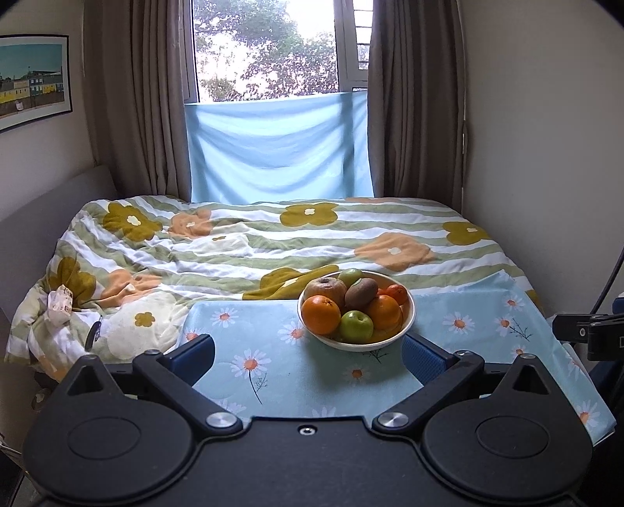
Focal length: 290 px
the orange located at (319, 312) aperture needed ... 5.6 cm
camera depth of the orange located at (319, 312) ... 42.0 cm
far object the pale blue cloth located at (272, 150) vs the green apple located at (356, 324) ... the pale blue cloth
